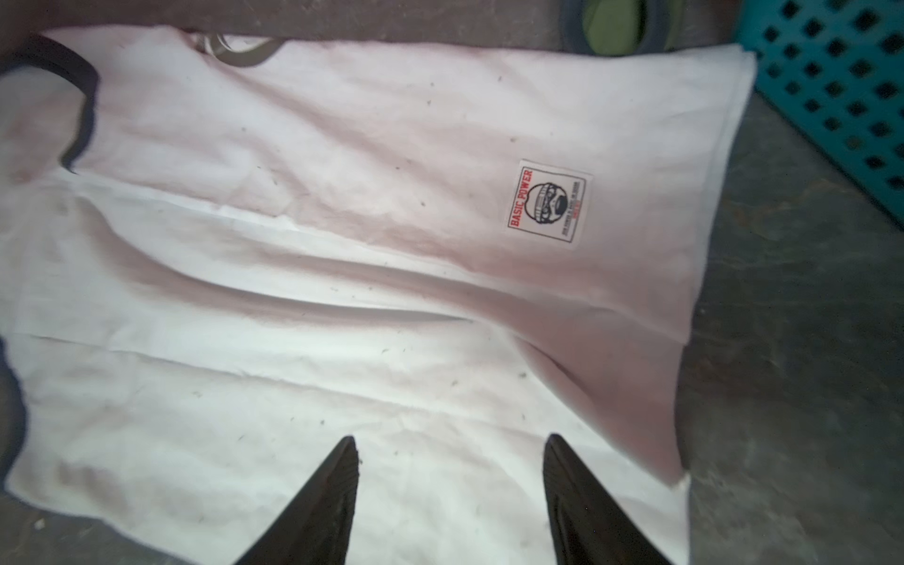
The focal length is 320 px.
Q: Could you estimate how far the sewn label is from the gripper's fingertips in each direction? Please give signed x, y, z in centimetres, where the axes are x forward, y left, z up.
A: 8.4, -6.0, 9.5
